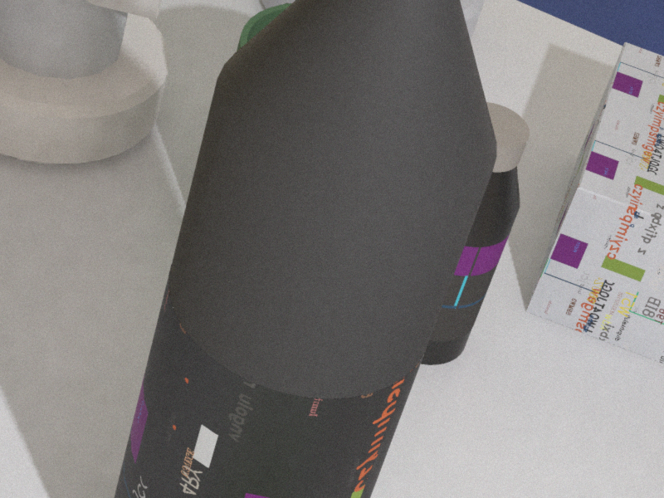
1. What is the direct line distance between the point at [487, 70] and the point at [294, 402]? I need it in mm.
473
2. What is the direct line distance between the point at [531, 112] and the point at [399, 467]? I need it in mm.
282
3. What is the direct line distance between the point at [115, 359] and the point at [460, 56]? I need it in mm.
306
